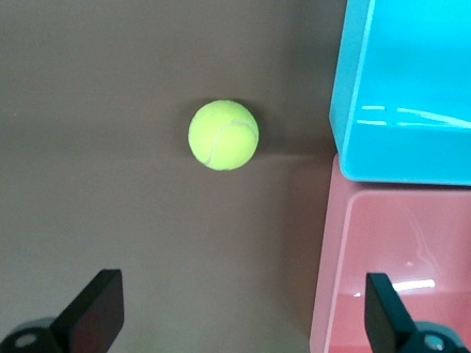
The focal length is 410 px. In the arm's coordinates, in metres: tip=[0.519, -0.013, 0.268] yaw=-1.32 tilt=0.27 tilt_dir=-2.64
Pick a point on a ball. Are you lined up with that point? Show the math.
Ball: pixel (223, 128)
Spot straight below the gripper: (242, 91)
Gap right in the image ~ -0.018 m
Gap up in the image ~ -0.018 m
Image right, in the arm's axes = (cos(yaw), sin(yaw)) = (cos(-1.32), sin(-1.32)) = (0.248, -0.969)
Image up, in the arm's axes = (-sin(yaw), cos(yaw)) = (0.969, 0.248)
Move = gap right * image right + gap up * image up = -0.018 * (0.248, -0.969) + (-0.018) * (0.969, 0.248) = (-0.022, 0.013) m
Target = tip + move = (0.519, -0.013) + (-0.022, 0.013) = (0.497, 0.000) m
Length of the move = sqrt((-0.022)**2 + 0.013**2) = 0.026 m
Lined up (within 0.02 m)? 0.026 >= 0.02, so no
